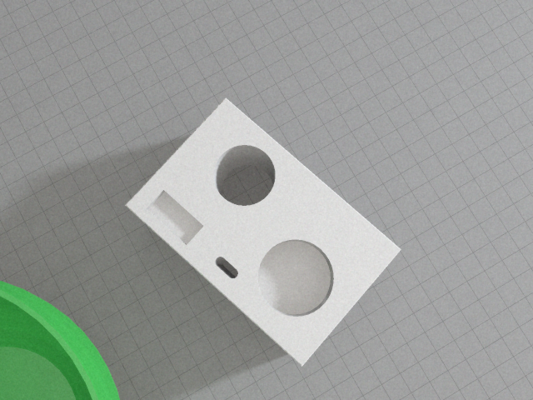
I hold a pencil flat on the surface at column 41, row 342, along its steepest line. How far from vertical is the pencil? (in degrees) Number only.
50
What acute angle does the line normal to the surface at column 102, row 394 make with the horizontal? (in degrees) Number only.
1
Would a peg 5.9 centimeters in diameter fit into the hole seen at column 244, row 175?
no
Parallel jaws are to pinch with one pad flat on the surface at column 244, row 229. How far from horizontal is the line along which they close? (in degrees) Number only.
90
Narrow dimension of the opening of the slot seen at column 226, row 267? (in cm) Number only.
0.5
